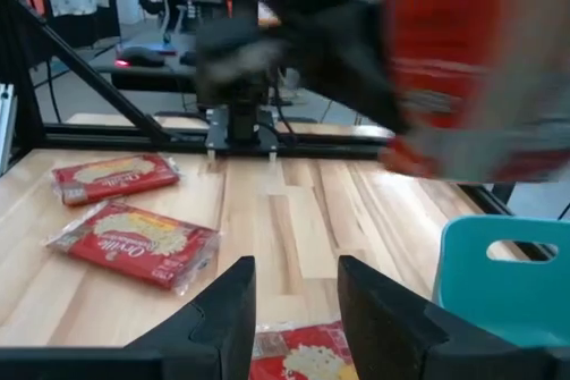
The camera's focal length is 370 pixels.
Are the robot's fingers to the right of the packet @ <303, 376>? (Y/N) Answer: N
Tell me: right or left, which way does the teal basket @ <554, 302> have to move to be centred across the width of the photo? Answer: left
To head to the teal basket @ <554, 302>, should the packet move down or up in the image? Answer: up
